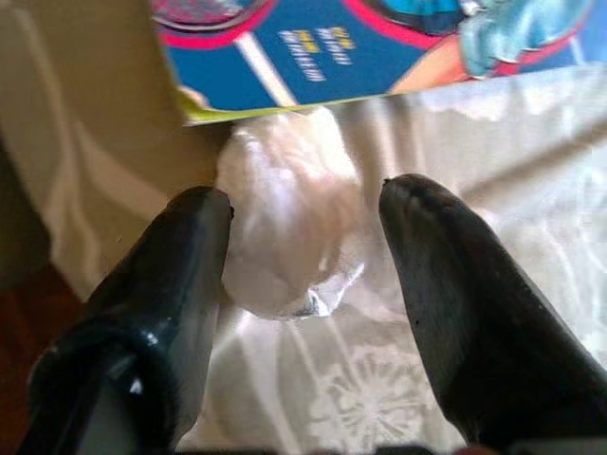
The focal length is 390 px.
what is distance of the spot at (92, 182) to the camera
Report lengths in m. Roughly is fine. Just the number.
0.11
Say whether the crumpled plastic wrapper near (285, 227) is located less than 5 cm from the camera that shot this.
No
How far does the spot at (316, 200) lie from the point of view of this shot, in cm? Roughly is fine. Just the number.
10
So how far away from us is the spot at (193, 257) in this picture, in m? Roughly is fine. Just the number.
0.07
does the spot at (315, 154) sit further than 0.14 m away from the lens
No
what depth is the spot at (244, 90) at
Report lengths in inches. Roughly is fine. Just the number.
4
